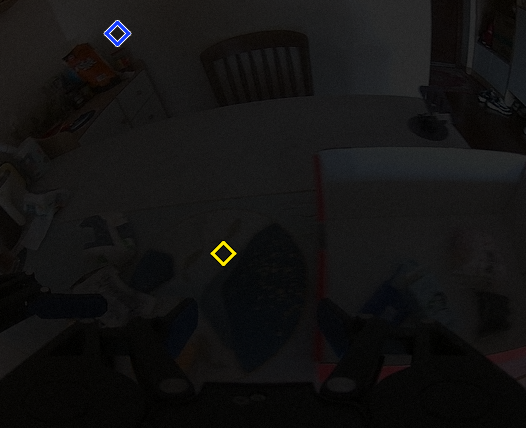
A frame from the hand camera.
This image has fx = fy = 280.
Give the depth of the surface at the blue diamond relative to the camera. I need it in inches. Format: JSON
{"answer_in": 38.5}
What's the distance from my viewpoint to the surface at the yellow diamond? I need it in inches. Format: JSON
{"answer_in": 14.5}
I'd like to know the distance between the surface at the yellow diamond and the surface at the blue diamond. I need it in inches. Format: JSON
{"answer_in": 48.7}
